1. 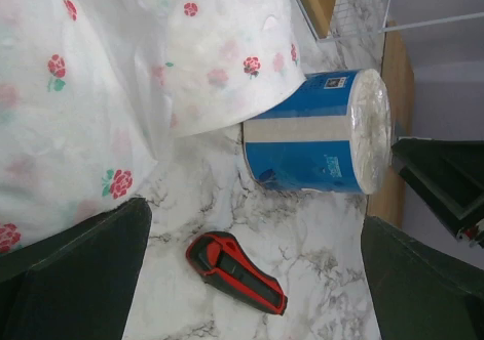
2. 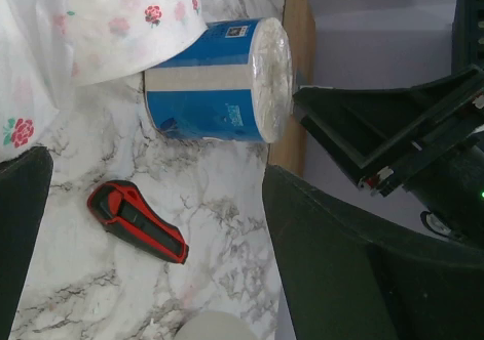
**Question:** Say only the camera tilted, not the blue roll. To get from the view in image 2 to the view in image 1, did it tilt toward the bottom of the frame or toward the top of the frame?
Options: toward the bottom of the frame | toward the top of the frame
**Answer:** toward the top of the frame

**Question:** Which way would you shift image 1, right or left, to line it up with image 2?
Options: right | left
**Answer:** left

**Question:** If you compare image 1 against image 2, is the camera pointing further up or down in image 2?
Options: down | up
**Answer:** down

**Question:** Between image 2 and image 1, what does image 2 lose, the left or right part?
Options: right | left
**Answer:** left

